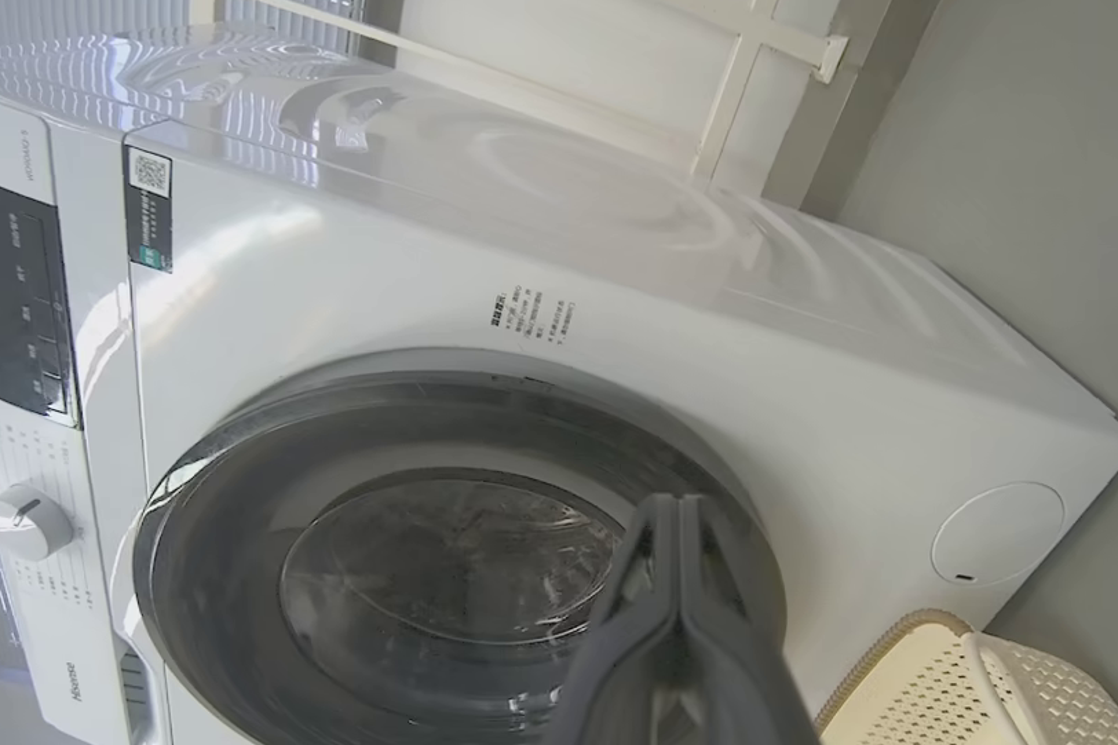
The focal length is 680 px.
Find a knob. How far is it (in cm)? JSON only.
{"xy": [28, 523], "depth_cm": 44.5}
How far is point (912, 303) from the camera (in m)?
0.55
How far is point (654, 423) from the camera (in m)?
0.40
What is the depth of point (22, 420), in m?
0.42
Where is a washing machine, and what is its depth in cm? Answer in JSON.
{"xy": [658, 284], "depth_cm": 40.7}
